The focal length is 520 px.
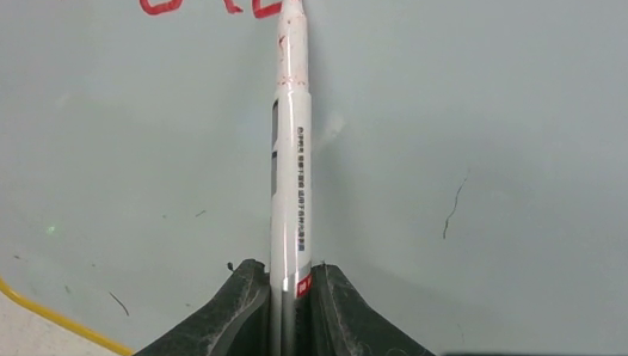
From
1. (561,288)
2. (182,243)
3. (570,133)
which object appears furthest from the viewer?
(182,243)

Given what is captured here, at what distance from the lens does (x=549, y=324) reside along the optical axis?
0.545ft

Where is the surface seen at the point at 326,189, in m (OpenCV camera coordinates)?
(0.004, 0.004, 0.169)

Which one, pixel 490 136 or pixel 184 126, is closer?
pixel 490 136

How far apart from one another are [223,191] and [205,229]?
0.066 ft

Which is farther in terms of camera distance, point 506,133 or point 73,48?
point 73,48

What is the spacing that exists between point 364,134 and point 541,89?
0.049 metres

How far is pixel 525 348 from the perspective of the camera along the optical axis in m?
0.173

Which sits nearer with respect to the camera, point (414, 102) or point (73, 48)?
point (414, 102)

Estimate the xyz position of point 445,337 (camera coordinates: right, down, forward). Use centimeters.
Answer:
(4.6, 5.6, 18.1)

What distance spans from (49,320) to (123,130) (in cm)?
14.6

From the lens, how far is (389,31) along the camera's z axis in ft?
0.465

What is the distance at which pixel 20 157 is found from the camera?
0.207 metres

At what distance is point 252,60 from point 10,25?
9.2 cm

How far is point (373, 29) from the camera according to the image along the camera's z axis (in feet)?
0.469

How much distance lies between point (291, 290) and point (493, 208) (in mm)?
71

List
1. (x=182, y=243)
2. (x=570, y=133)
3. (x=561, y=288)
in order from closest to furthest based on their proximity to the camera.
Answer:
(x=570, y=133), (x=561, y=288), (x=182, y=243)

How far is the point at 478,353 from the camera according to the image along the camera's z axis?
0.608ft

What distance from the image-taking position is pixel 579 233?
5.91 inches

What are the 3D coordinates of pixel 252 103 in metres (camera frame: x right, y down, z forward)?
(-0.019, -0.023, 0.164)

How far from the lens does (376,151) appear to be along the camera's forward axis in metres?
0.158

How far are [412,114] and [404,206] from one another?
3.0cm

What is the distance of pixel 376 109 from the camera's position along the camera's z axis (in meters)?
0.153
